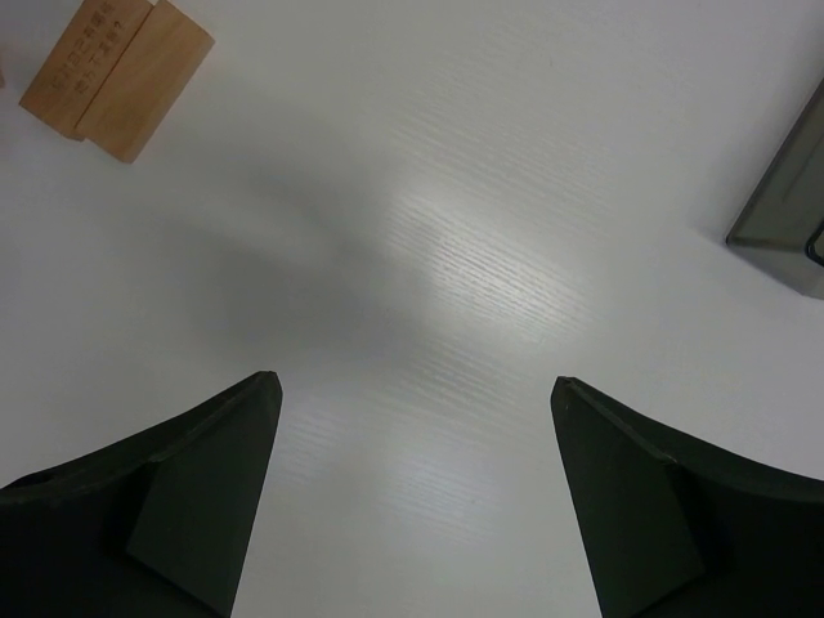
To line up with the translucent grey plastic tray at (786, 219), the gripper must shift right.
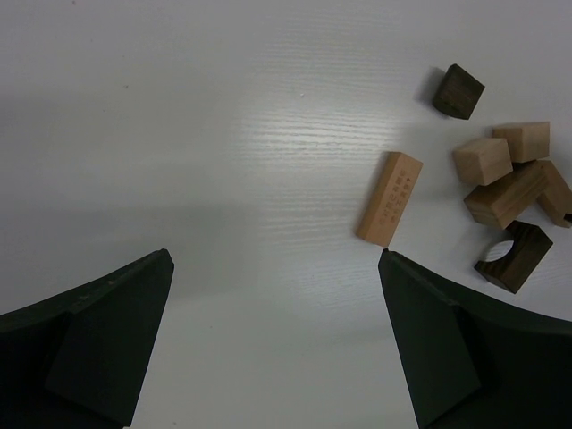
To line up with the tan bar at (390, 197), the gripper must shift right.
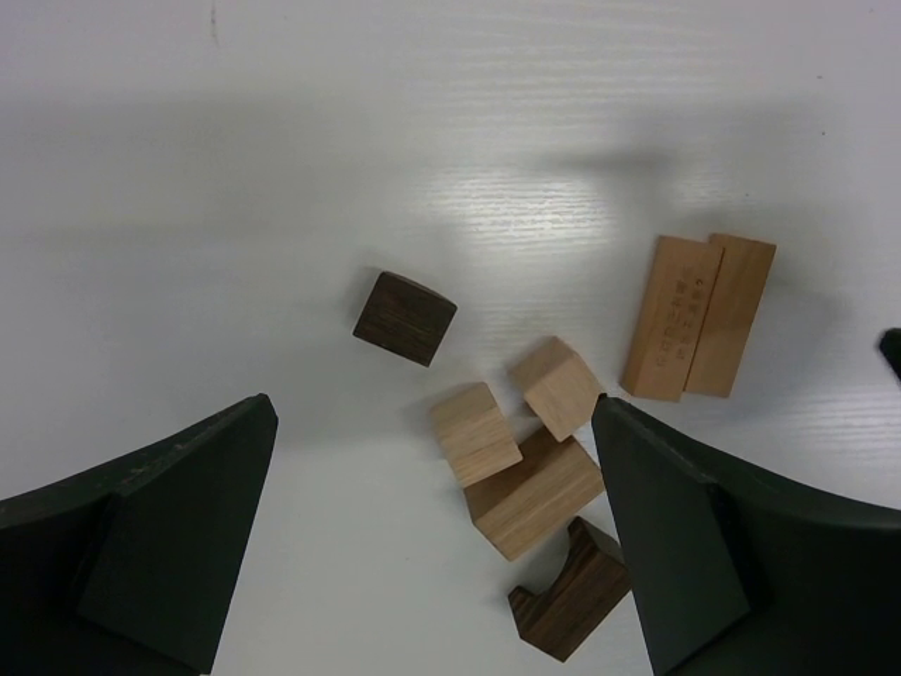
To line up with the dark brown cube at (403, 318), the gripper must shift left.
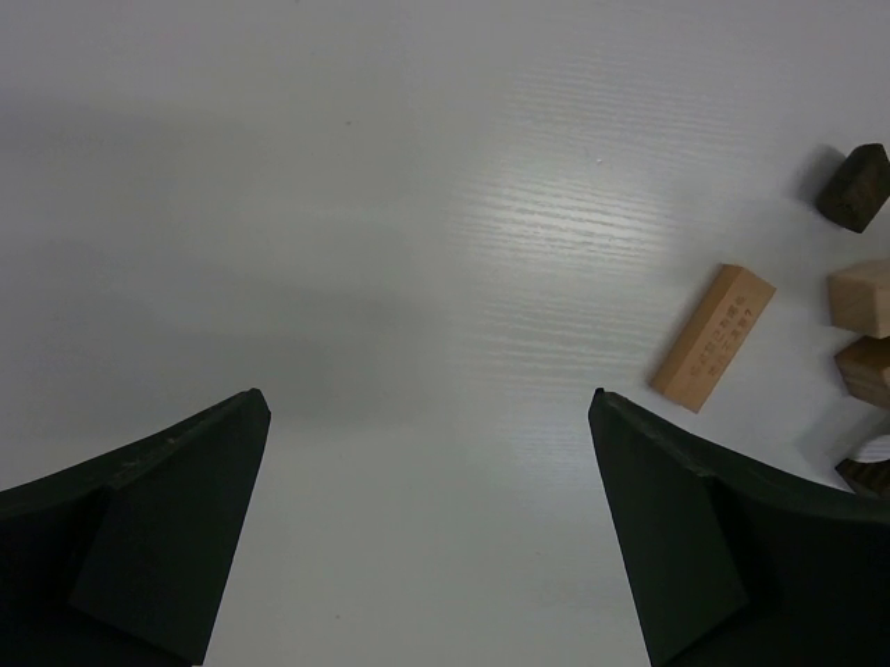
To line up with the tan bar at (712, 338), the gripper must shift right.
